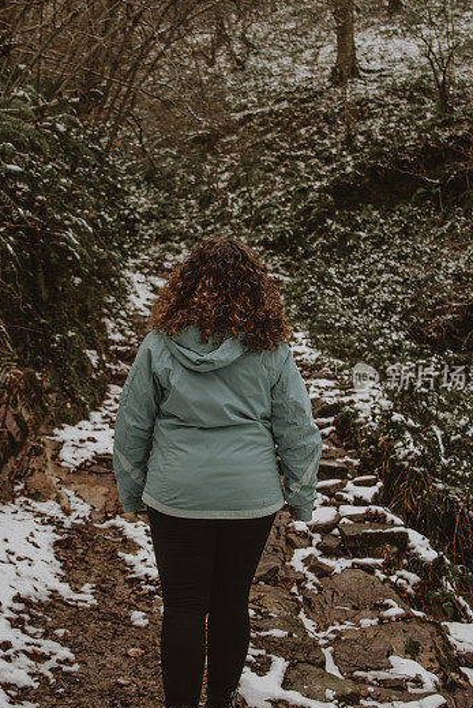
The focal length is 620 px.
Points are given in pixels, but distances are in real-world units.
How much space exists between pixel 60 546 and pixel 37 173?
358cm

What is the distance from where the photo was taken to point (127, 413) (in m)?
2.37

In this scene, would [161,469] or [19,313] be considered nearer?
[161,469]

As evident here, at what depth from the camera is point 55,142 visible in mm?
7322

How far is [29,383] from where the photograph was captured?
515 cm

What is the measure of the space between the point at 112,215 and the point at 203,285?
7.86 metres

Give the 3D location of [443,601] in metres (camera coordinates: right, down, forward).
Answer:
(1.43, 1.71, 4.30)

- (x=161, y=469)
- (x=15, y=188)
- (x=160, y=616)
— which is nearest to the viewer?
(x=161, y=469)

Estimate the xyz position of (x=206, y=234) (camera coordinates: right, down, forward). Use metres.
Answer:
(-0.56, -2.16, 11.31)

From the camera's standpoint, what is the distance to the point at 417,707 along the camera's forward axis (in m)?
3.23

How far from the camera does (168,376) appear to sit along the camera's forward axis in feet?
7.57

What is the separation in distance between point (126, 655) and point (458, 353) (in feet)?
19.1

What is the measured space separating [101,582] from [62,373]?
7.60ft

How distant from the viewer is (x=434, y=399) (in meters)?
6.55

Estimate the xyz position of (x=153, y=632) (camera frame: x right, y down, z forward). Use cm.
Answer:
(-49, 164, 355)

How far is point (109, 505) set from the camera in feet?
15.9

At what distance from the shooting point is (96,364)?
21.1 feet

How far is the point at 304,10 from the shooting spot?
18813 mm

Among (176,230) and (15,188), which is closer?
(15,188)

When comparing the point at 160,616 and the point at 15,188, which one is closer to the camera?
the point at 160,616

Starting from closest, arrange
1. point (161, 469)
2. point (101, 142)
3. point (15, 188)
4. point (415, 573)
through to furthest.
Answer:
point (161, 469) < point (415, 573) < point (15, 188) < point (101, 142)

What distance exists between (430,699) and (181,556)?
1.98 meters

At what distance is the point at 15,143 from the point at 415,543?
5035 mm
